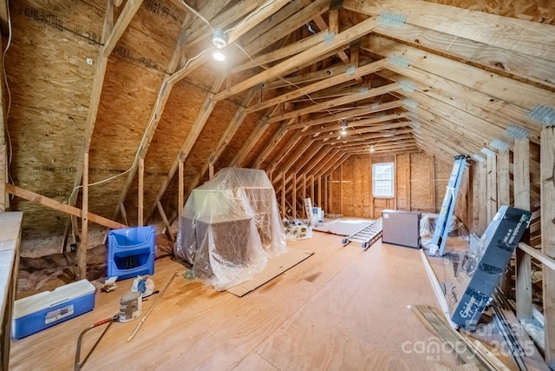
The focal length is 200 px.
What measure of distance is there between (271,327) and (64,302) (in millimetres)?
1933

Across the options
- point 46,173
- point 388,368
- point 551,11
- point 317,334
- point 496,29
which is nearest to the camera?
point 551,11

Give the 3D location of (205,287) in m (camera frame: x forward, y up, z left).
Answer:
(2.53, -1.26, 0.90)

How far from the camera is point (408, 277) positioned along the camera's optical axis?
2781 mm

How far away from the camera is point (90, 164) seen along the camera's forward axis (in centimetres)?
271

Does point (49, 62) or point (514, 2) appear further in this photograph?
point (49, 62)

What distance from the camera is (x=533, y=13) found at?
0.88 metres

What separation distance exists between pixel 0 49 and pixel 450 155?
21.9 ft

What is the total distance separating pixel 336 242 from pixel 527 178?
10.3ft

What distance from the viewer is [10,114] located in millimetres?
1927

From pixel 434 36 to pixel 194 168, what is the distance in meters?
3.84

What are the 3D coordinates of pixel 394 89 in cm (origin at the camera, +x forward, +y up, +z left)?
(247, 116, -142)

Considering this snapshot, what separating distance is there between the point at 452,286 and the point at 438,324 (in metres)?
0.74

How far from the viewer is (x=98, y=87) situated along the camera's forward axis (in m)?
2.03

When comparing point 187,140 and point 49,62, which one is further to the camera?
point 187,140

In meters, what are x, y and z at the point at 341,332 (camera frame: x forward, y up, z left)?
(1.75, -1.26, -0.55)

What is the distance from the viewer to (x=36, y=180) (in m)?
2.46

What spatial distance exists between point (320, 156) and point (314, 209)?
5.81ft

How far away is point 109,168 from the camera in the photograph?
2.93m

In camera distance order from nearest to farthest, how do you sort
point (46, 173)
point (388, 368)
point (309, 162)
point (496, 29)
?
point (496, 29) < point (388, 368) < point (46, 173) < point (309, 162)

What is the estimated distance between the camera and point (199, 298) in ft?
7.47

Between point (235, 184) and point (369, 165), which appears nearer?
point (235, 184)

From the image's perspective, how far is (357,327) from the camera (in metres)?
1.81
